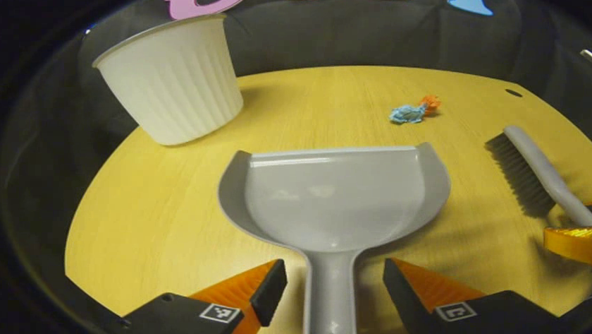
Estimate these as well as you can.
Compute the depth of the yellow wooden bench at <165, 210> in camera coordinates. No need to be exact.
around 241 mm
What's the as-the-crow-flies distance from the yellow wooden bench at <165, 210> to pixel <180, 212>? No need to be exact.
around 29 mm
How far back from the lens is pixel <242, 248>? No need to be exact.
around 187 mm
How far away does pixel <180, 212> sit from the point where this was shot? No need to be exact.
around 233 mm
